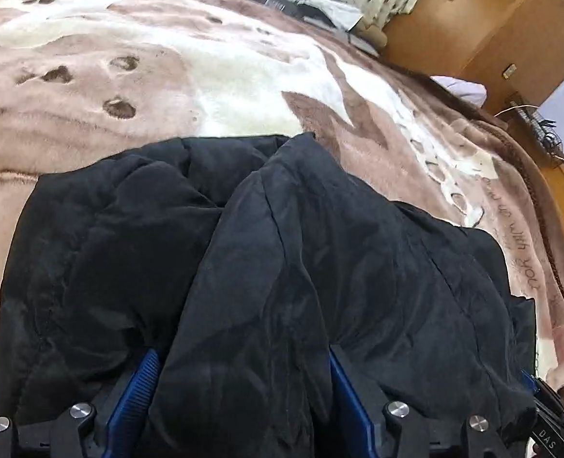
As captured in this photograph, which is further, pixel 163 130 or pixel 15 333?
pixel 163 130

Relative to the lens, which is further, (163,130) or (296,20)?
(296,20)

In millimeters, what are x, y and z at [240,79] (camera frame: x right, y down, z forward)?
(-46, -194, 346)

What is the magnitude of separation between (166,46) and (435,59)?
1.286m

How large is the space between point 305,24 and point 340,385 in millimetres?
1008

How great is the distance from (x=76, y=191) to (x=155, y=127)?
0.436 feet

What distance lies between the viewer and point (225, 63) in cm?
35.3

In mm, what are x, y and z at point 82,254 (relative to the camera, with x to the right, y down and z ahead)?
(-83, 8, 105)

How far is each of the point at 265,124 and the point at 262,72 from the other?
0.135 meters

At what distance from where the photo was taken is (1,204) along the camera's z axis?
0.124 metres

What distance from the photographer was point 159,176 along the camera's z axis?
0.449 feet

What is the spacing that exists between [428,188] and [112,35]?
0.517 metres

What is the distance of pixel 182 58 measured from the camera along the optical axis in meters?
0.313

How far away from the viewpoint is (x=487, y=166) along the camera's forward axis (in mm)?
730

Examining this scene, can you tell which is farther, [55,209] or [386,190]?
[386,190]

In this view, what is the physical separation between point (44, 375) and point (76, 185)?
0.094 m

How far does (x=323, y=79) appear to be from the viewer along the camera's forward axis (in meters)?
0.490

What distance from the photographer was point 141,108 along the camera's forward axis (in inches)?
9.31

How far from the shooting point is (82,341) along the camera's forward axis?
8.9 centimetres

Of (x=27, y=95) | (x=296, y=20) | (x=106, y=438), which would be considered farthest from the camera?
(x=296, y=20)

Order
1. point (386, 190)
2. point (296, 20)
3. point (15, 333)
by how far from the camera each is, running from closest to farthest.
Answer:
point (15, 333) < point (386, 190) < point (296, 20)

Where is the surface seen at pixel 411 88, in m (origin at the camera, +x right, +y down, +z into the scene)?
(0.494, -0.535, 0.952)

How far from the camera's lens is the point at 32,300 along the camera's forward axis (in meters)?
0.090
